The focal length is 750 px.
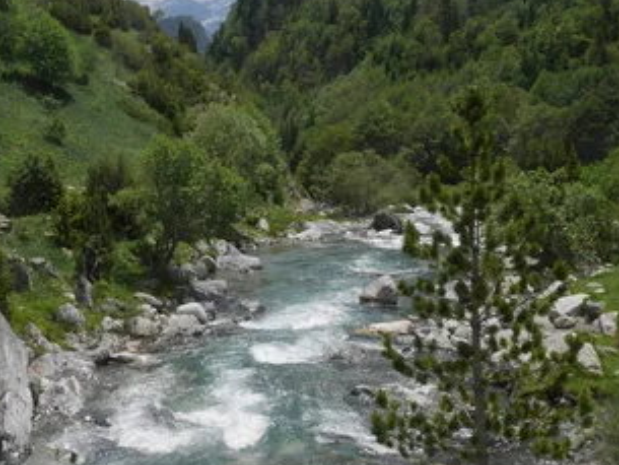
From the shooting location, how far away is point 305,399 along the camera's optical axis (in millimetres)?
27915

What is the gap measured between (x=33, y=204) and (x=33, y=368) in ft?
65.3

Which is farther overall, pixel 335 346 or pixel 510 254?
pixel 335 346

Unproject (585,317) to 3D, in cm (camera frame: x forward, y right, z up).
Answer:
(3533, 1185, -361)

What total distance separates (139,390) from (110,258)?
1289cm

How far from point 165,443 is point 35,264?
580 inches

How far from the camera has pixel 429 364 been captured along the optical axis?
1489 centimetres

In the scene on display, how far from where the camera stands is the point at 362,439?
24.4m

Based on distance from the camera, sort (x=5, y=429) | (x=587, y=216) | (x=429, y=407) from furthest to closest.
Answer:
(x=587, y=216) > (x=429, y=407) > (x=5, y=429)

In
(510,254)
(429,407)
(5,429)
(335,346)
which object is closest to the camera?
(510,254)

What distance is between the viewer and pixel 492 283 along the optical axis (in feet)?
50.3

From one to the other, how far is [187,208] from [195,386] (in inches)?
594

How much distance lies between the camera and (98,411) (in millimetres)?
25616

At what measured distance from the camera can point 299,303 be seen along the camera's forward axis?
144ft

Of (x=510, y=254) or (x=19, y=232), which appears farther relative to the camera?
(x=19, y=232)

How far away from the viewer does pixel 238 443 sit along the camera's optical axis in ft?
78.4

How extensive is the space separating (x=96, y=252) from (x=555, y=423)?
27825 millimetres

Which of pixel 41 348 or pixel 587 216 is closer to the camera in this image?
pixel 41 348

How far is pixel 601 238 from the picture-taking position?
1886 inches

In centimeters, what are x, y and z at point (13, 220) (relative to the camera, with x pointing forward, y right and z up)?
(3980, -1645, 60)

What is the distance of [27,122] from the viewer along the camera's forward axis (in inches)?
2757

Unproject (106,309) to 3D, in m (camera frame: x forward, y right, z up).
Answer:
(35.67, -9.85, -3.77)

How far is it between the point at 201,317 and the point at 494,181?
2588cm
